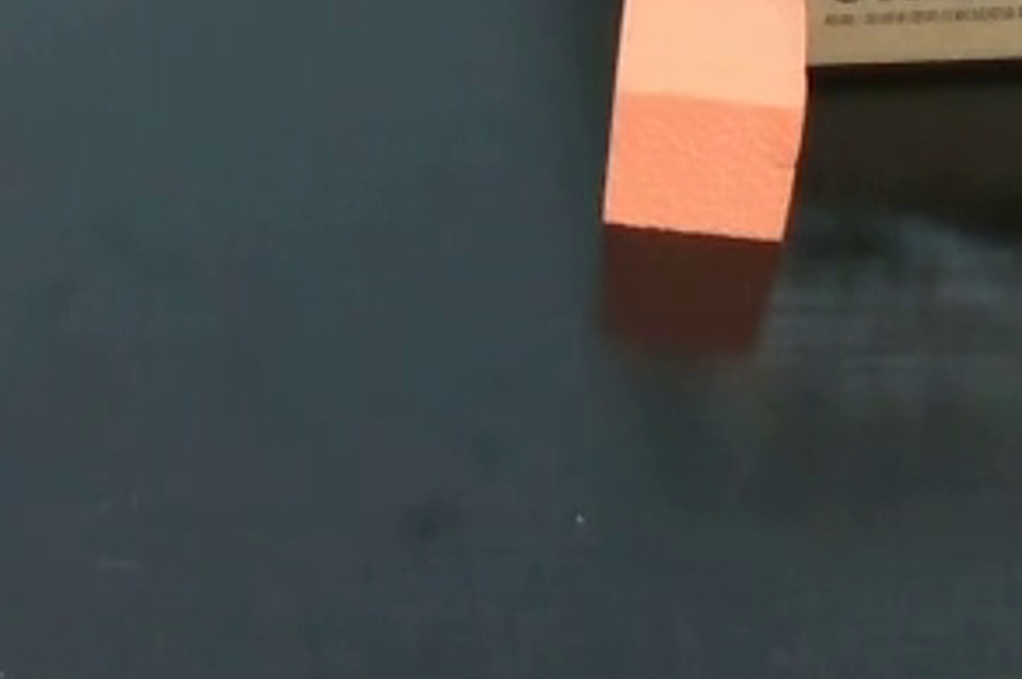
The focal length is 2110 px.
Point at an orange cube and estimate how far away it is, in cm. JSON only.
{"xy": [712, 103], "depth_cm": 40.9}
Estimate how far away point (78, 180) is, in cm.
43.6
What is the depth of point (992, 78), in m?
0.467
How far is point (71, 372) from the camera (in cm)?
39.5
